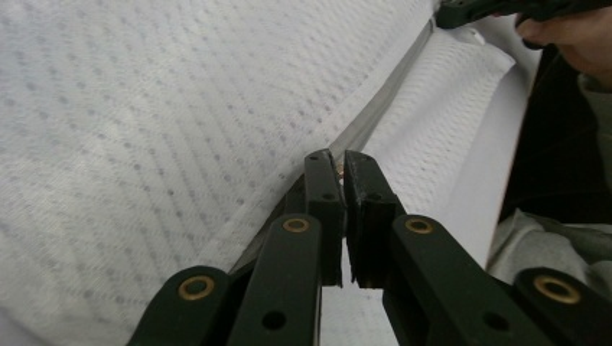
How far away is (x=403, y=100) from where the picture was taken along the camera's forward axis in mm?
187

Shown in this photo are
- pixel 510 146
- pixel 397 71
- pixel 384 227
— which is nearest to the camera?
pixel 384 227

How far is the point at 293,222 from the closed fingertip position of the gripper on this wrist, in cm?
4.1

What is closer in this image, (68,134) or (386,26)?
(68,134)

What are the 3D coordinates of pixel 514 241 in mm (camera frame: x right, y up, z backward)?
(214, -70, -319)

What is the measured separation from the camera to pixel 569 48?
0.234 meters

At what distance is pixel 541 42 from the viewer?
9.13 inches

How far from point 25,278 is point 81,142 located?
0.041 metres

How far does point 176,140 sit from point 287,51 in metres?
0.068

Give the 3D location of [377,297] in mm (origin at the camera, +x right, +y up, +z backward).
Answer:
(34, -59, -148)

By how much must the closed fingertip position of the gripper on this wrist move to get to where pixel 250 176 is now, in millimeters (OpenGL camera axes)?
(-30, 1, -2)

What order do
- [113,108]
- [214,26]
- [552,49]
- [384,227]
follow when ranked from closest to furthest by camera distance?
[384,227] → [113,108] → [214,26] → [552,49]

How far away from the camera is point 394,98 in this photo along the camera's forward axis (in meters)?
0.185

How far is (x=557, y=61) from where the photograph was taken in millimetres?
328

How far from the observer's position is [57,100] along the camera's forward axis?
0.309ft

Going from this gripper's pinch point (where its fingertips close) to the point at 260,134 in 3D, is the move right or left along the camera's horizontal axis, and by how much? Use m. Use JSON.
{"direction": "left", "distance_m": 0.028}

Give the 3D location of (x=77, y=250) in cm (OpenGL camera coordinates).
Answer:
(-6.8, -2.3, -9.2)

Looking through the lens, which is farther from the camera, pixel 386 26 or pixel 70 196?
pixel 386 26

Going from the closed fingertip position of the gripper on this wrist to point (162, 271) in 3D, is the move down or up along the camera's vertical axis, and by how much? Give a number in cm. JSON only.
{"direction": "down", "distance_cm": 2.8}

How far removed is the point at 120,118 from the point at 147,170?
19 millimetres

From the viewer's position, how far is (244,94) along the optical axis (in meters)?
0.130

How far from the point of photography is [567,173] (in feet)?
1.125

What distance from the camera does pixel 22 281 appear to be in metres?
0.084

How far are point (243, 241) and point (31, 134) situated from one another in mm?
69

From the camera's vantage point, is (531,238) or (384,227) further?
(531,238)

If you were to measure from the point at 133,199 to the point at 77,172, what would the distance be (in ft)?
0.058
